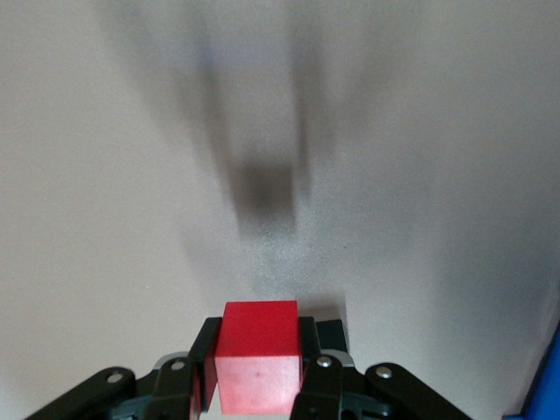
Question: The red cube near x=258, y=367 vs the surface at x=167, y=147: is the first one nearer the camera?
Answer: Yep.

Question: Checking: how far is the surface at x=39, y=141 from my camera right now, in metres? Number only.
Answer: 0.179

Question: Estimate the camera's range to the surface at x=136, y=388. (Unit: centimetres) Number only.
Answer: 11.0

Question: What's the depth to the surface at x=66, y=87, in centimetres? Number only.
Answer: 16.4

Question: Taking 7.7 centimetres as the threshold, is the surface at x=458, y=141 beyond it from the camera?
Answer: Yep.

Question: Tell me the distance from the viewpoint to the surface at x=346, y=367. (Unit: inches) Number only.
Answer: 4.8

